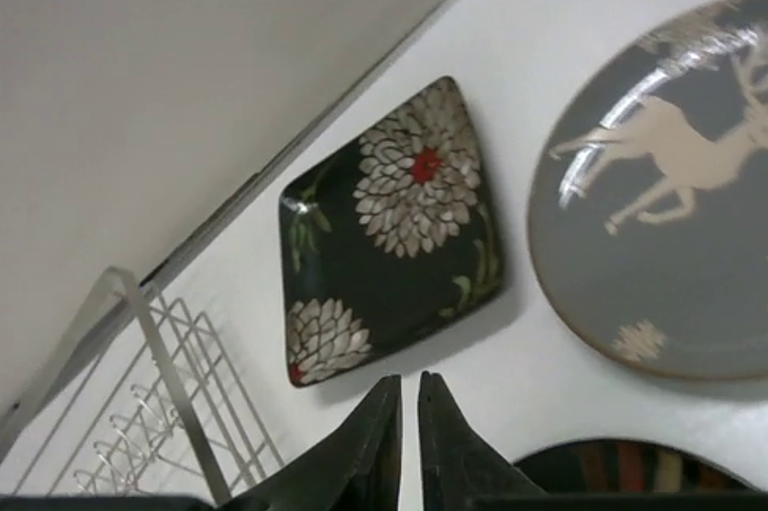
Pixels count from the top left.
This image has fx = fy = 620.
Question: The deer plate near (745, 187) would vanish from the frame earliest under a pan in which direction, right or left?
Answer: left

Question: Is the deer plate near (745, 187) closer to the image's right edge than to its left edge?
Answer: yes

